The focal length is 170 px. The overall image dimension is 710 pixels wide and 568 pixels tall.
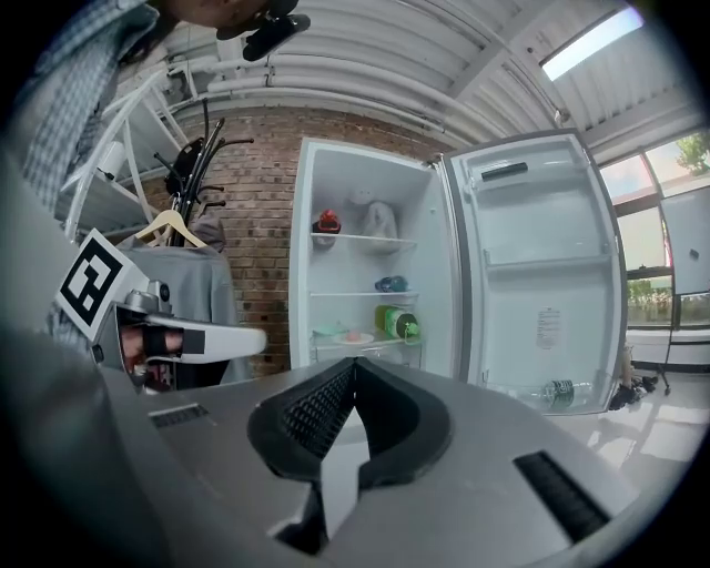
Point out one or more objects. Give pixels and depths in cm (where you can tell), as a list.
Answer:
- wooden hanger (171, 217)
- white bag (377, 220): 72.4 cm
- dark coat stand (205, 156)

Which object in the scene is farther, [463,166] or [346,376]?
[463,166]

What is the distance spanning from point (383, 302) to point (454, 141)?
6.297 feet

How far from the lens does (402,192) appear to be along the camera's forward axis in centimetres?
63.5

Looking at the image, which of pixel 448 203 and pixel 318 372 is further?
pixel 448 203

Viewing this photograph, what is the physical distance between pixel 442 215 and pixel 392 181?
0.746 feet

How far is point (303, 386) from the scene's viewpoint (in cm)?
6.3

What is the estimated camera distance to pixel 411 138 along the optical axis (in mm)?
1289

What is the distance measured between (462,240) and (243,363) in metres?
0.744

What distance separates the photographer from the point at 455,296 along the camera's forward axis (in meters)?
0.457

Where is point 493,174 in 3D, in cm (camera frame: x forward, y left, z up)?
(32.6, -36.0, 26.9)

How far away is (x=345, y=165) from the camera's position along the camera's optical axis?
1.634 ft

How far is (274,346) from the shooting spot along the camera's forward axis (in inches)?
33.87

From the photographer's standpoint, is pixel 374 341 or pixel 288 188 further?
pixel 288 188

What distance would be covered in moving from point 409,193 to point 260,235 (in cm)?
82.8

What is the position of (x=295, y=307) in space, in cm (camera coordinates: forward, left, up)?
(37.3, 13.7, -7.0)

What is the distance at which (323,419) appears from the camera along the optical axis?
6.7 cm

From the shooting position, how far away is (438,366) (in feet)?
1.645
